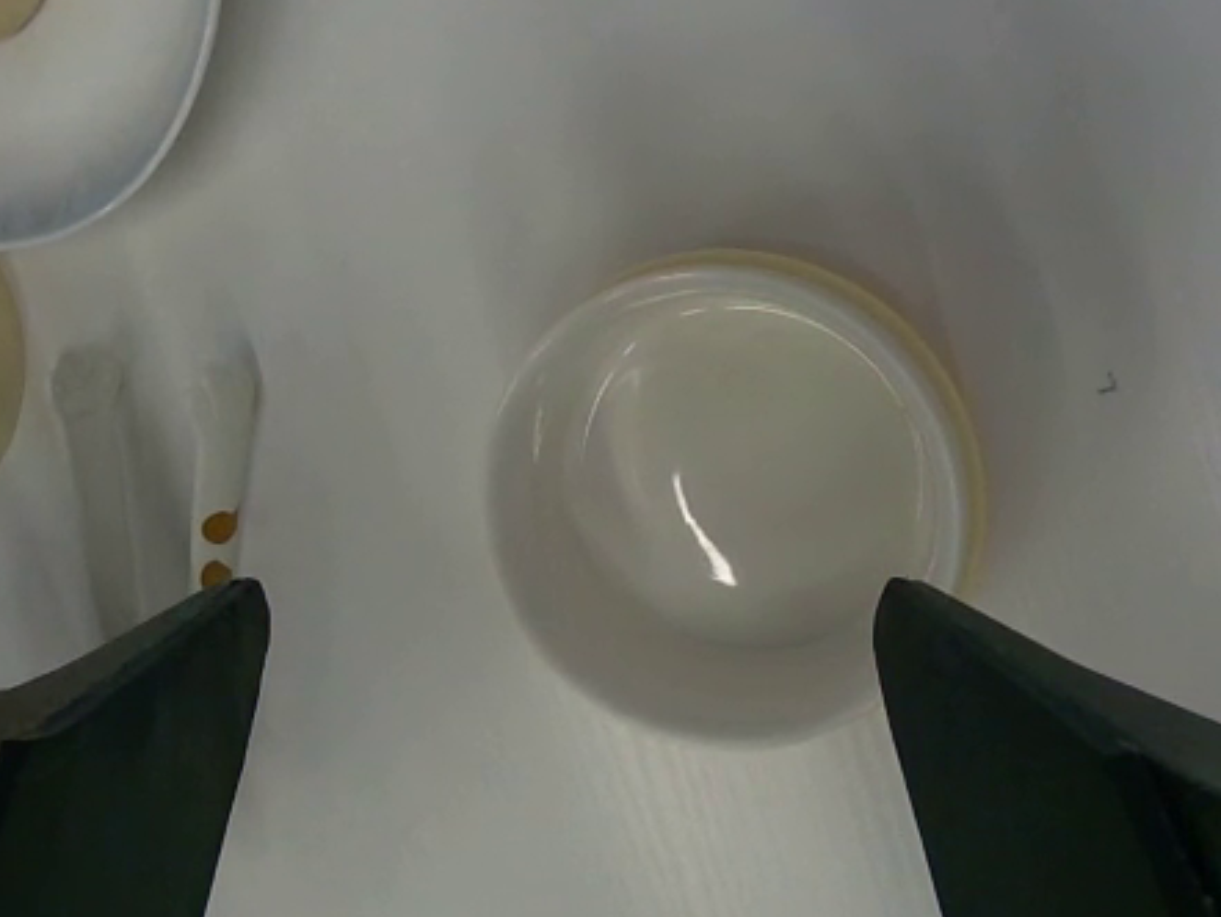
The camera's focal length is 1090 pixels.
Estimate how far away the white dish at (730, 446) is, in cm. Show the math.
Actual size ≈ 11.8 cm
Edges: (583, 683), (874, 301)
Size in pixels = √((874 - 583)² + (683 - 301)²) = 480 px
Depth = focal length × actual size / size in pixels = 1090 × 11.8 / 480 = 26.8 cm
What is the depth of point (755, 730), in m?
0.245
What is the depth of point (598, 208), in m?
0.293
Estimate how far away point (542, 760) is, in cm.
32.8
